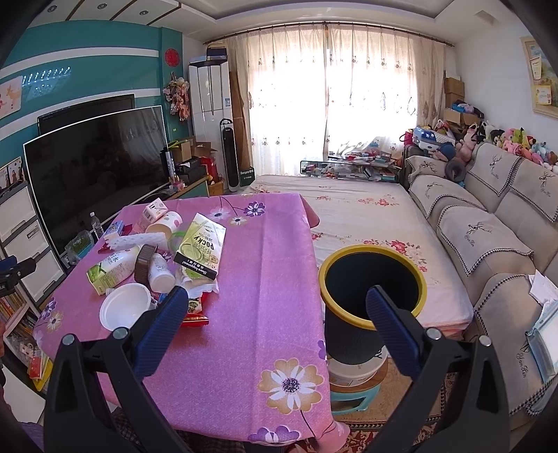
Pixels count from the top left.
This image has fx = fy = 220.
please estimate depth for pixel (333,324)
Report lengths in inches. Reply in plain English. The camera is separated from pixel (333,324) by 15.1 inches.
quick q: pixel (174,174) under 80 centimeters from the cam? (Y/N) N
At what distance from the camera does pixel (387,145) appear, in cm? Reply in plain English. Pixel (387,145) sits 245.4 centimeters from the camera.
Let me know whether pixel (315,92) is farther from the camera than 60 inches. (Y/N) Y
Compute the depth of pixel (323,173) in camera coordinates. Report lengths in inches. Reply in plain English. The estimated depth of pixel (323,173) from the camera is 102.2 inches.
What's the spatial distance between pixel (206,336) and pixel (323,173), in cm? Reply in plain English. The Euclidean distance from pixel (206,336) to pixel (323,173) measures 257.8 centimeters.
